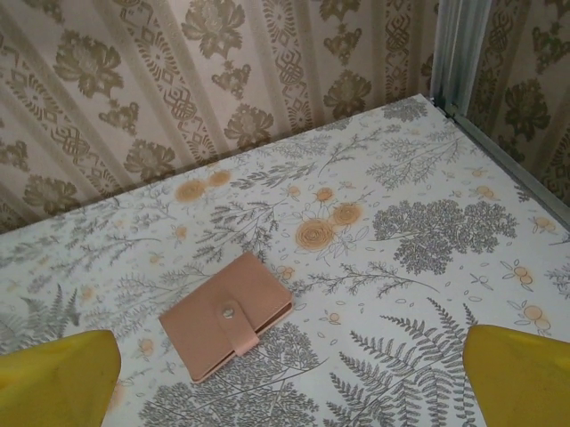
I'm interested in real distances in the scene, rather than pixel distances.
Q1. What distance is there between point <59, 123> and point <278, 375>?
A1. 14.6 inches

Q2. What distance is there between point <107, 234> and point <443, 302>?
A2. 15.0 inches

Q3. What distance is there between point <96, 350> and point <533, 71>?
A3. 17.7 inches

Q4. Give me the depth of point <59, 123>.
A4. 15.8 inches

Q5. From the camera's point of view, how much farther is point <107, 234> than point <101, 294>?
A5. 2.3 inches

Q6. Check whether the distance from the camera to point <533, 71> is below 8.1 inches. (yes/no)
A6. no

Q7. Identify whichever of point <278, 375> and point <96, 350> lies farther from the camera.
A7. point <278, 375>

